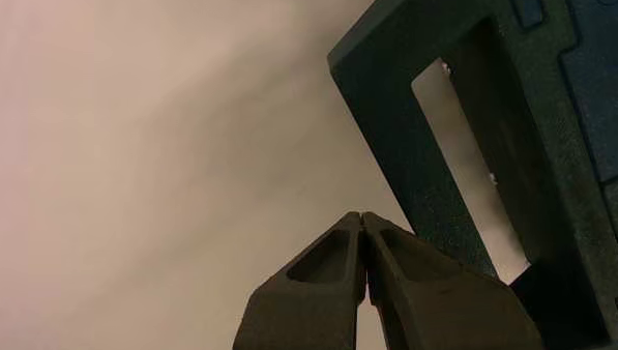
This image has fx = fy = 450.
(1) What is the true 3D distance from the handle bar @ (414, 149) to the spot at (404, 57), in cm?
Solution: The estimated distance from the spot at (404, 57) to the handle bar @ (414, 149) is 2.4 cm.
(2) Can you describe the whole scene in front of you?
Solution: My dark, pointed gripper fingers come in from the bottom of the view, with their tips close together. On the right is part of a dark plastic object with a long rectangular opening near its edge, like a carrying handle. It rests on a plain, pale surface with soft shadows across it.
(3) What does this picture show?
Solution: It shows my gripper's dark fingers next to a dark plastic object with a long slot in it, over a plain pale surface.
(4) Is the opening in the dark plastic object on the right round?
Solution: No, the opening is long and roughly rectangular.
